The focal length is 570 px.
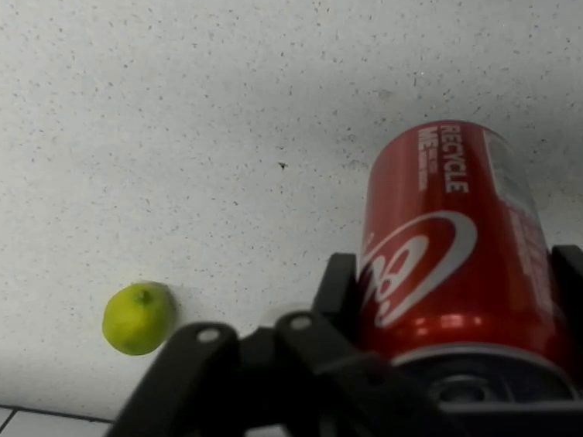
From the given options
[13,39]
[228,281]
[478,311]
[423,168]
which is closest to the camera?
[478,311]

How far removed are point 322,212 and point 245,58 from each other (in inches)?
5.41

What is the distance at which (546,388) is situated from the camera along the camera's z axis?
0.117 m

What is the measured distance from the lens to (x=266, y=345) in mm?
124

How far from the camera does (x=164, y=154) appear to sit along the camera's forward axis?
0.471 metres

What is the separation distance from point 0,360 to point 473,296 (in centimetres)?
60.4

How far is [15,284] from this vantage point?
1.837ft

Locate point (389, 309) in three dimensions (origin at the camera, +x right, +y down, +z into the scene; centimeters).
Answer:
(2.3, 2.2, 13.3)

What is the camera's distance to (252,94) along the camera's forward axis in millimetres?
436

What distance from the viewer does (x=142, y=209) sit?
0.499m

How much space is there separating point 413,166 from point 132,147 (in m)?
0.347

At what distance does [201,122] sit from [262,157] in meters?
0.054

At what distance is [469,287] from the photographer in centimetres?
12.6

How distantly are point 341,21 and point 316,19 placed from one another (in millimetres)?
18

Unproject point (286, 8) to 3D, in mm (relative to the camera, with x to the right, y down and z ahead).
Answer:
(-3, -149, 402)

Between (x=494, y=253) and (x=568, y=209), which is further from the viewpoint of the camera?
(x=568, y=209)

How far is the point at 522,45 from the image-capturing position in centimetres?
38.6

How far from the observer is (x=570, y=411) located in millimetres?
89

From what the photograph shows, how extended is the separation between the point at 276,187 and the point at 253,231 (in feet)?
0.156

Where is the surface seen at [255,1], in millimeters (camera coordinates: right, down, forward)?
(-24, -154, 404)

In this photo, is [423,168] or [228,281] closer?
[423,168]

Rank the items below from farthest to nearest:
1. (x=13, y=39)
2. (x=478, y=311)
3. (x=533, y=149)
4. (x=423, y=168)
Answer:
(x=13, y=39), (x=533, y=149), (x=423, y=168), (x=478, y=311)

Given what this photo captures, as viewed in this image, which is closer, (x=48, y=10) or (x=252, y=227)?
(x=48, y=10)
